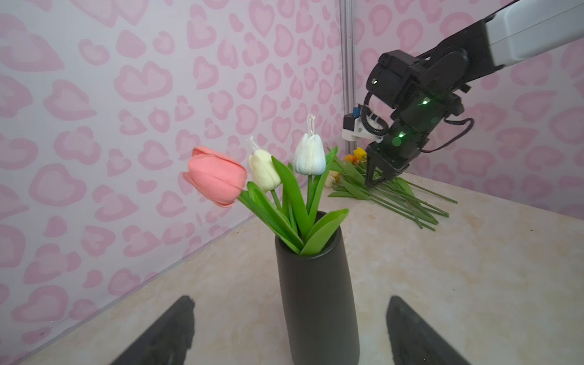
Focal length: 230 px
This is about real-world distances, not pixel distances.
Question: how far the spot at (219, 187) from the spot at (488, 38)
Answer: ~32.8 centimetres

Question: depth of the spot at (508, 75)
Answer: ~51.4 centimetres

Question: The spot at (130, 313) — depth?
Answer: ~44.1 centimetres

